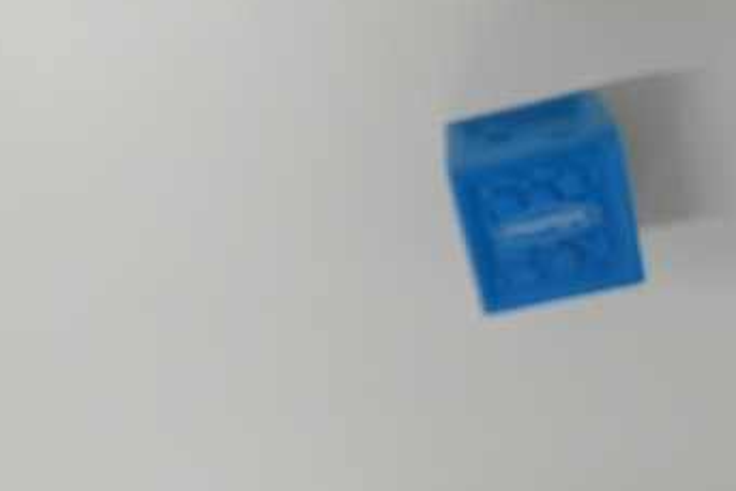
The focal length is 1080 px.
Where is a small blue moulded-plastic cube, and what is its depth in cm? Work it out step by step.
Location: (537, 170)
Opposite edges: (524, 108), (564, 297)
Size in the image = sqrt((564 - 524)^2 + (297 - 108)^2) = 193 px
Actual size: about 6.6 cm
Distance from the camera = focal length * actual size / size in the image = 1080 * 6.6 / 193 = 36.9 cm
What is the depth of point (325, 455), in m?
0.433
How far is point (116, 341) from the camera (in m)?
0.416
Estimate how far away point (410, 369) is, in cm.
41.8
